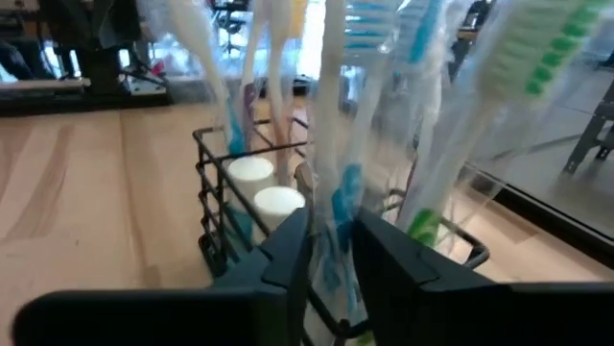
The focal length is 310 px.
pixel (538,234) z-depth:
298 mm
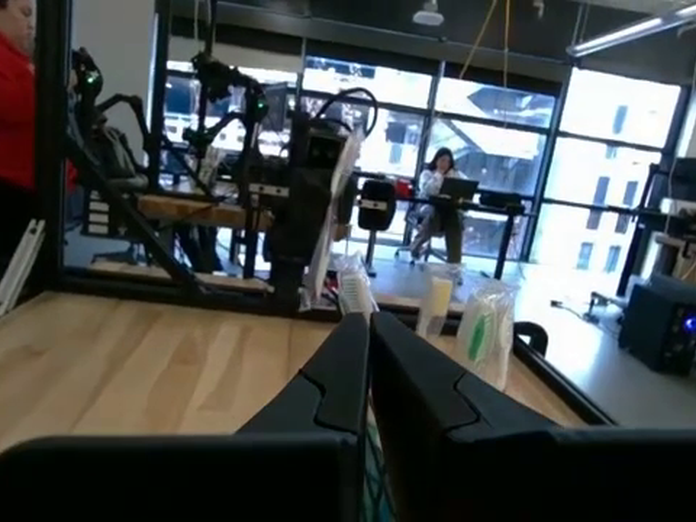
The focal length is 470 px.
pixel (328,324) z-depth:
744 mm
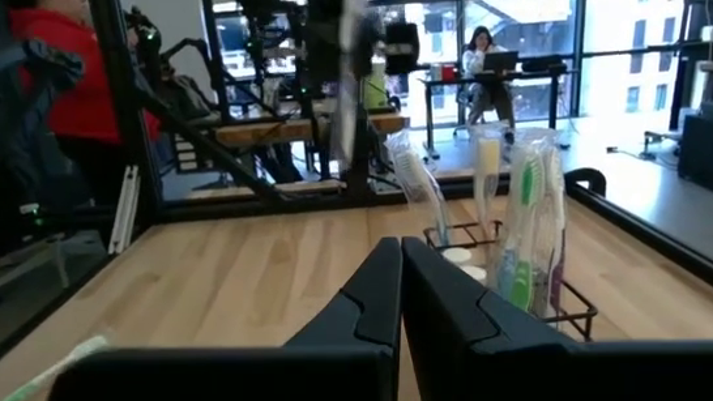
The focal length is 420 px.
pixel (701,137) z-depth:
2769 mm
